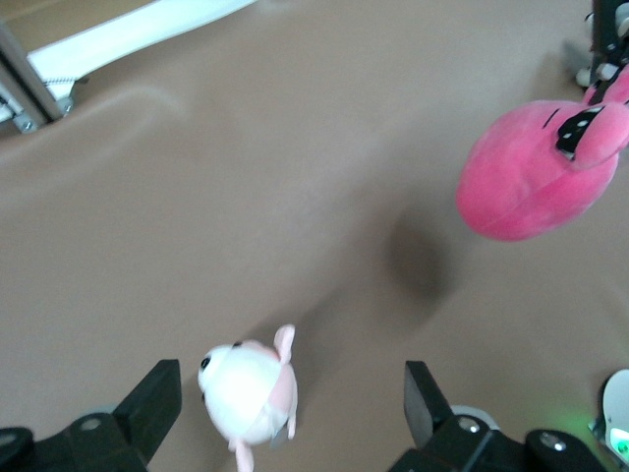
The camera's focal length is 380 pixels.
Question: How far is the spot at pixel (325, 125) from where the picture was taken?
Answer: 67.6 cm.

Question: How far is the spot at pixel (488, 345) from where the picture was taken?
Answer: 66.5 cm.

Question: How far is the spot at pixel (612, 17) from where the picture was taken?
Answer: 36.5 cm.

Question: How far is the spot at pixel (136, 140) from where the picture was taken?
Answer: 58.3 cm.

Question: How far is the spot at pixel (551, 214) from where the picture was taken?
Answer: 38.5 cm.

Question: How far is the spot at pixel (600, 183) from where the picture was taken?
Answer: 34.9 cm.

